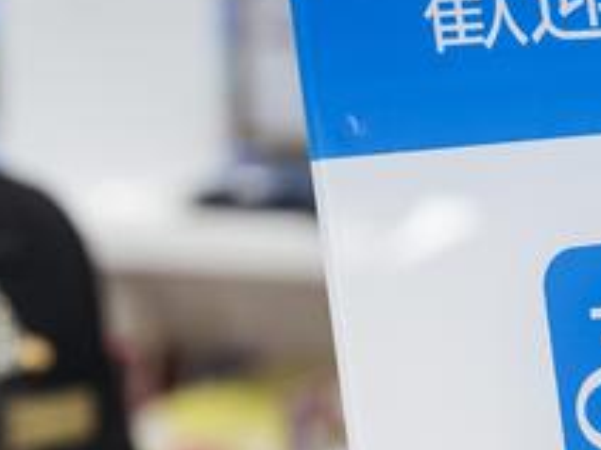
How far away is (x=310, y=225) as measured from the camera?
2.35 meters

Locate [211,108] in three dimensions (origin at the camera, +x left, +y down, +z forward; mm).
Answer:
(130, -169, 2563)

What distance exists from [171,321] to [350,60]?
7.08 feet

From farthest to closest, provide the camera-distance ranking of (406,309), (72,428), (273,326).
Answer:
(273,326), (72,428), (406,309)

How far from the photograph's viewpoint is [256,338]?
2.53 m

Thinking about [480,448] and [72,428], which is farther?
[72,428]

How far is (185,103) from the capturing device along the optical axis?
8.38 ft

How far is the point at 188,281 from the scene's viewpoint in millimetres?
2524

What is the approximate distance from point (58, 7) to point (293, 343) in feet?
1.93

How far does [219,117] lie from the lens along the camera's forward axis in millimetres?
2576

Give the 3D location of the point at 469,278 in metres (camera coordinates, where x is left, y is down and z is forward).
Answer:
(-0.04, 0.01, 0.42)

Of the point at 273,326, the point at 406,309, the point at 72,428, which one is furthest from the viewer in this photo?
the point at 273,326

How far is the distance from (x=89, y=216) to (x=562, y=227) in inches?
80.8

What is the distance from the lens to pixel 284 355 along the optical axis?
2.51 meters

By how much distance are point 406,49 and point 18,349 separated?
88 cm

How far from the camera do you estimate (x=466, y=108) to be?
1.42ft

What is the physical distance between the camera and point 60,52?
2.54 metres

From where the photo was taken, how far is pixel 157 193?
2543 millimetres

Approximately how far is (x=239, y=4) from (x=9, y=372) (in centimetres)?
140

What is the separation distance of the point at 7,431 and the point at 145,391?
1349 millimetres

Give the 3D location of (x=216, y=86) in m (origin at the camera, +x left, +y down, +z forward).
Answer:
(0.12, -0.20, 2.57)

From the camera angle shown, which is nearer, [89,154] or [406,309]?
[406,309]
